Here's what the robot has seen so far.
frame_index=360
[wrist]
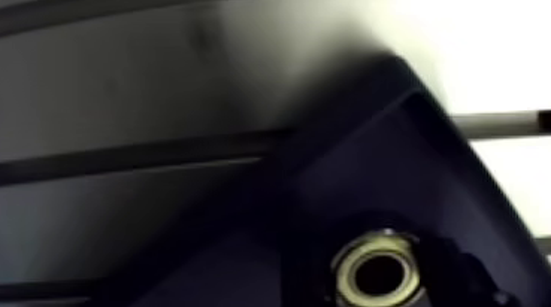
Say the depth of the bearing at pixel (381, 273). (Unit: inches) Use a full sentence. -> The z-distance from the camera to the bearing at pixel (381, 273) is 7.0 in.
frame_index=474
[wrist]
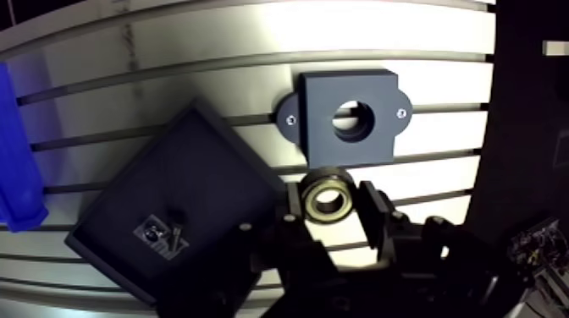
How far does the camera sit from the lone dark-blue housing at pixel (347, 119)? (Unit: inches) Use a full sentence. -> The lone dark-blue housing at pixel (347, 119) is at a depth of 10.7 in.
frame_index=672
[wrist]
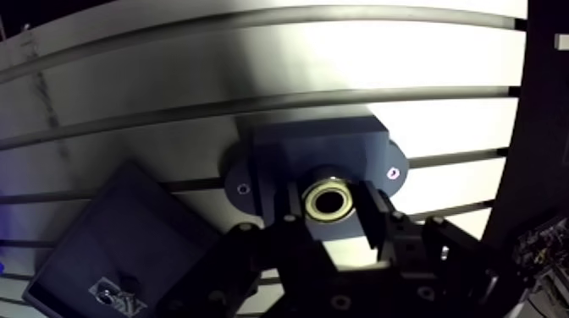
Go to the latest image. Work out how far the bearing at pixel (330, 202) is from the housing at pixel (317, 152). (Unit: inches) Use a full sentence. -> The distance from the bearing at pixel (330, 202) to the housing at pixel (317, 152) is 1.2 in.
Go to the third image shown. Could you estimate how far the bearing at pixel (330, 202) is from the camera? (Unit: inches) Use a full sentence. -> From the lens, the bearing at pixel (330, 202) is about 7.2 in away.
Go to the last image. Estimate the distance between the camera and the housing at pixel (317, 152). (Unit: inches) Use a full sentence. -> Seen from the camera, the housing at pixel (317, 152) lies at a depth of 6.8 in.
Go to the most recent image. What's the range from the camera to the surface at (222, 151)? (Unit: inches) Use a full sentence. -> The surface at (222, 151) appears at a camera distance of 7.8 in.
